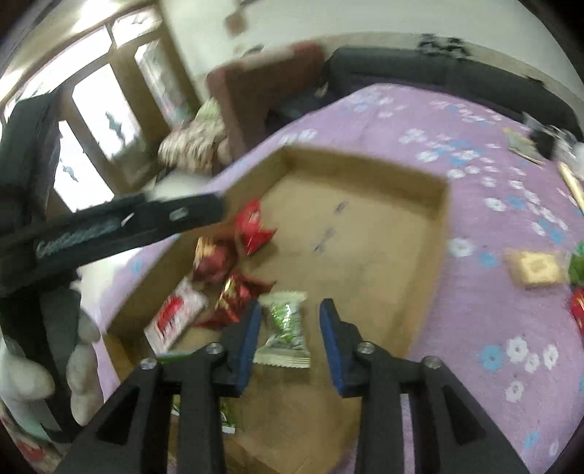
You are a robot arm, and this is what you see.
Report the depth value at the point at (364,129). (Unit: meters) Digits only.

0.315

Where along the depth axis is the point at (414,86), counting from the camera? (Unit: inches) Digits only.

36.1

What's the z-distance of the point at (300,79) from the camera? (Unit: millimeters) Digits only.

1213

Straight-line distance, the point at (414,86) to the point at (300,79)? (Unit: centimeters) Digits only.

75.5

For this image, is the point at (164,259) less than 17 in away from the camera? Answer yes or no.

Yes

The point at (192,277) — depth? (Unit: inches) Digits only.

8.1

